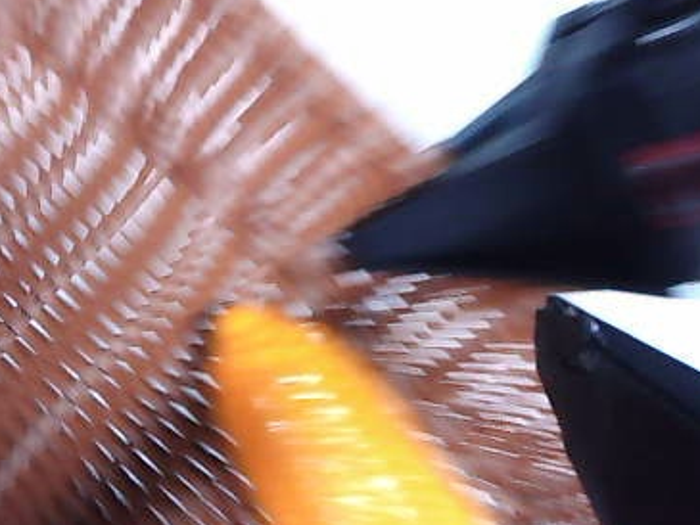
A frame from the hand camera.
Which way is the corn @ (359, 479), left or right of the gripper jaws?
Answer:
right
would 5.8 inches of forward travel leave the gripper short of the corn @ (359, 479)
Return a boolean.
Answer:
false
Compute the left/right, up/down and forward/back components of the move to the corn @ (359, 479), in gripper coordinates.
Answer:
1.1 inches right, 3.3 inches down and 2.6 inches forward
